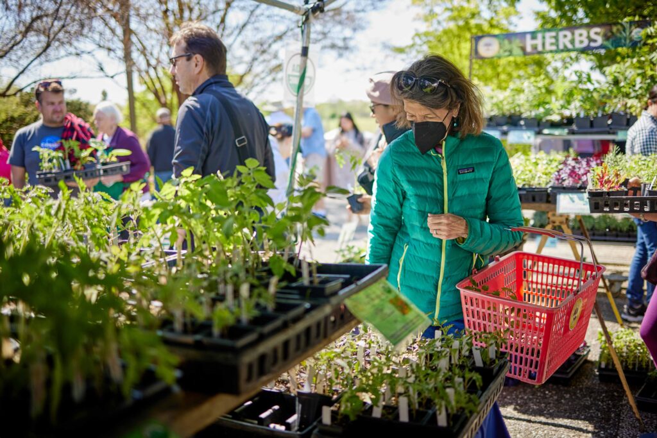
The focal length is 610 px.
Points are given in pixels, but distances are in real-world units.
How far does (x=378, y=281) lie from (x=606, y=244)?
4570 millimetres

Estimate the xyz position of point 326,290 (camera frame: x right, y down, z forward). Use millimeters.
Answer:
(-4, 179, 1520)

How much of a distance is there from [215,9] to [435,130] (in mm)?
6242

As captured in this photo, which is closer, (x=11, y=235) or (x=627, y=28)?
(x=11, y=235)

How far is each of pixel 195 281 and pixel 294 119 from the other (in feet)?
7.51

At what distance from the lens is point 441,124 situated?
246 cm

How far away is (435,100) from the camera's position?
2.49 m

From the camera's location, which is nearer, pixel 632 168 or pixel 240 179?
pixel 240 179

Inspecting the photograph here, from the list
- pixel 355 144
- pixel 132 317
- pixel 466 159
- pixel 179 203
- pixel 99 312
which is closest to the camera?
pixel 99 312

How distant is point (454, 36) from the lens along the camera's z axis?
11898mm

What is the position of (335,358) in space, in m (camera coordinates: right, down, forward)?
(0.02, 0.47, 2.07)

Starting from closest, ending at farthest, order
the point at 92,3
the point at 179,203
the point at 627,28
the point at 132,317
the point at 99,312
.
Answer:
the point at 99,312
the point at 132,317
the point at 179,203
the point at 92,3
the point at 627,28

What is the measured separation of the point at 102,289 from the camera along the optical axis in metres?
1.60

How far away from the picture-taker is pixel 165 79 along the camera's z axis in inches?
367

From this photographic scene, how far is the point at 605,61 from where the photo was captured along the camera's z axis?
782 cm

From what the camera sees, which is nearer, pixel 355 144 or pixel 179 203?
pixel 179 203

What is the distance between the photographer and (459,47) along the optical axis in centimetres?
1184

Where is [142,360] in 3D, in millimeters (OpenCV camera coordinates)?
(-318, 242, 1043)

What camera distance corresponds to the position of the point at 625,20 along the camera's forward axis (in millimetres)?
5879

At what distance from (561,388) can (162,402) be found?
11.4 feet

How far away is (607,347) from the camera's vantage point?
3939 millimetres

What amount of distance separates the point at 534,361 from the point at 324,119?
1651cm

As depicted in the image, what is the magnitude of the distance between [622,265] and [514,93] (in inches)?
99.1
